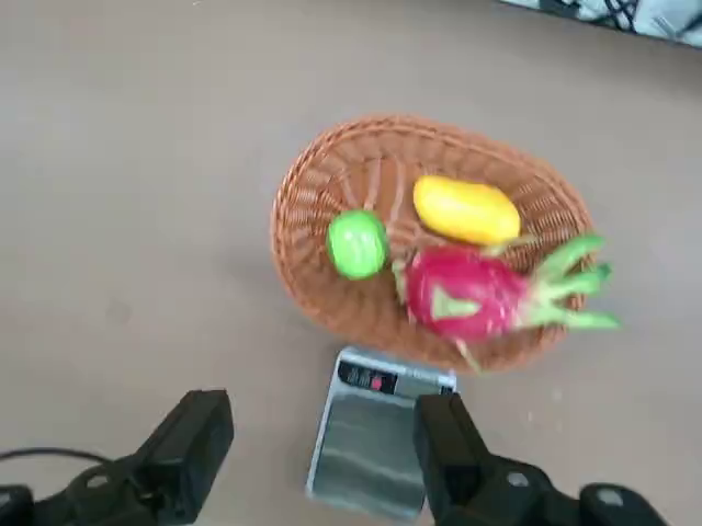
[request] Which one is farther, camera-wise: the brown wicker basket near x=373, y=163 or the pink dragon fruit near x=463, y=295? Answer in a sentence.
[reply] Between the brown wicker basket near x=373, y=163 and the pink dragon fruit near x=463, y=295, the one lying at greater depth is the brown wicker basket.
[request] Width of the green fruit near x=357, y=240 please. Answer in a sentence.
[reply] The green fruit near x=357, y=240 is roughly 6.1cm across.
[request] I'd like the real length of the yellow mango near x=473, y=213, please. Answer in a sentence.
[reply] In real life, the yellow mango near x=473, y=213 is about 11.0cm long.
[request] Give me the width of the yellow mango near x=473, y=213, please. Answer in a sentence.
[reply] The yellow mango near x=473, y=213 has a width of 5.9cm.
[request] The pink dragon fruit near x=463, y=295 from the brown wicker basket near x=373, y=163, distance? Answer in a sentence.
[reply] The pink dragon fruit near x=463, y=295 and the brown wicker basket near x=373, y=163 are 19.1cm apart.
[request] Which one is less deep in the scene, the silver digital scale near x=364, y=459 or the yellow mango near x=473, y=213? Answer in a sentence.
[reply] Between the yellow mango near x=473, y=213 and the silver digital scale near x=364, y=459, the nearer to the camera turns out to be the yellow mango.
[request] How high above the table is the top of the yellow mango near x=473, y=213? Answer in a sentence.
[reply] The top of the yellow mango near x=473, y=213 is 6.8cm above the table.
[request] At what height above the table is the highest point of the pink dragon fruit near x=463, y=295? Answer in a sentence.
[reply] The top of the pink dragon fruit near x=463, y=295 is 13.3cm above the table.
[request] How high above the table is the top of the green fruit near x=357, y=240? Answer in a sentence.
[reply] Measured up from the table, the highest point of the green fruit near x=357, y=240 is at 8.2cm.
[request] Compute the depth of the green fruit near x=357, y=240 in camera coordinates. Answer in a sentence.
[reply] The green fruit near x=357, y=240 appears at a camera distance of 42.7cm.
